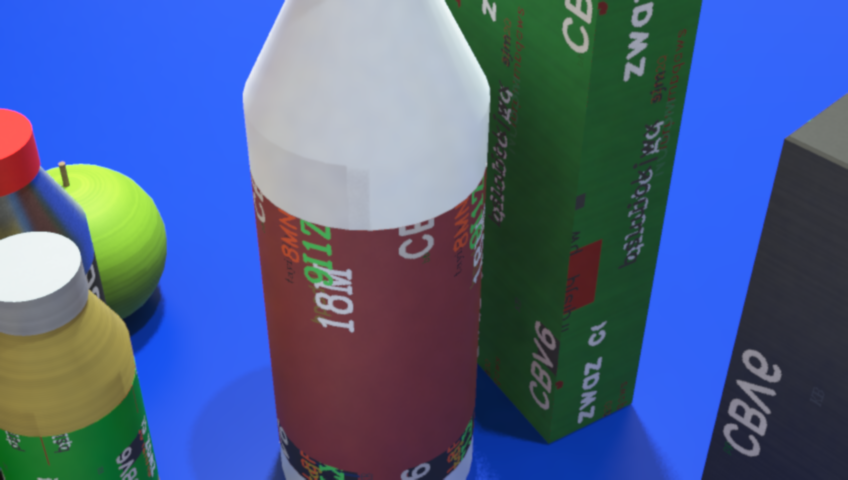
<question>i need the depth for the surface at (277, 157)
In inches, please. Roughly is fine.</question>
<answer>~12 inches.</answer>
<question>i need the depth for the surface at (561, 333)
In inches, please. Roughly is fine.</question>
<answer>~16 inches.</answer>
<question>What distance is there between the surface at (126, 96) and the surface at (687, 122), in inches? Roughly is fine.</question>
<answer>~11 inches.</answer>
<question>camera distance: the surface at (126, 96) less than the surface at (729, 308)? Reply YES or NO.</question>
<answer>NO.</answer>
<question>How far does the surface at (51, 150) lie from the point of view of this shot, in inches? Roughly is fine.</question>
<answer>~23 inches.</answer>
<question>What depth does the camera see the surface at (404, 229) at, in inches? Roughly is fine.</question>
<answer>~13 inches.</answer>
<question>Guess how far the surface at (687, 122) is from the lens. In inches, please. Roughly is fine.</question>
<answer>~23 inches.</answer>
